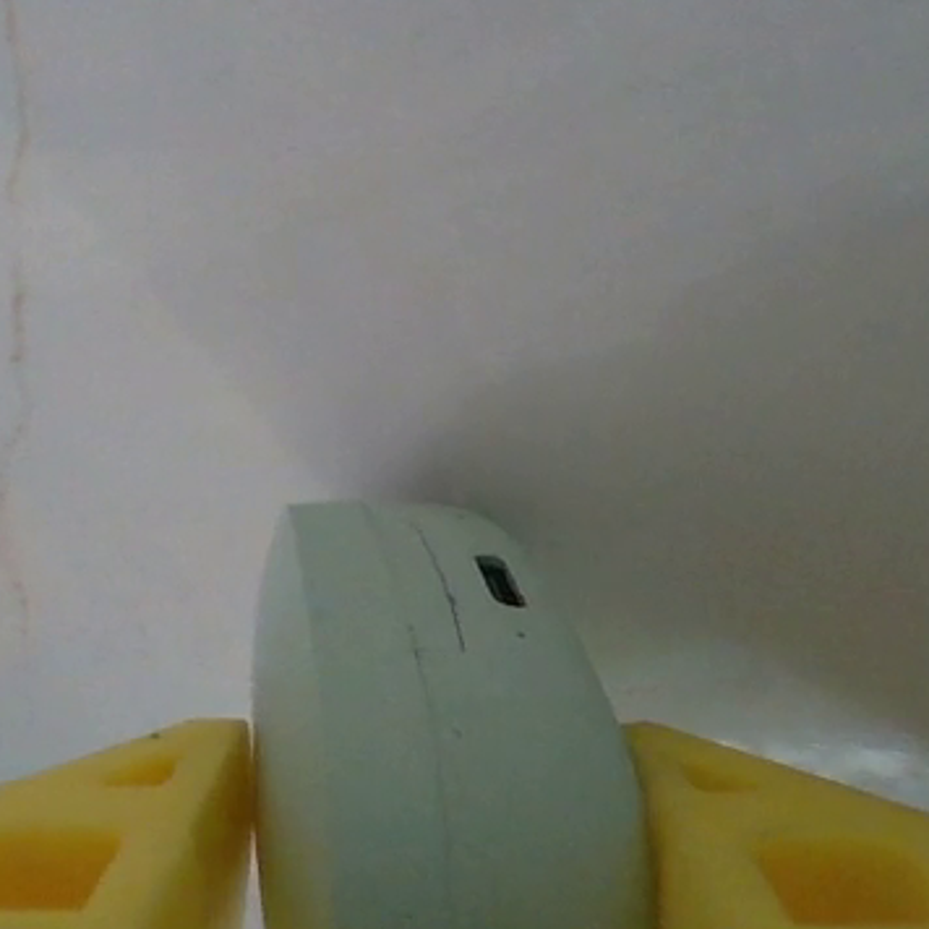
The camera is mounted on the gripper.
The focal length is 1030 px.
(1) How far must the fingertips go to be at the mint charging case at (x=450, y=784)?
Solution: Distance from the fingertips to the mint charging case at (x=450, y=784): 2.6 centimeters.
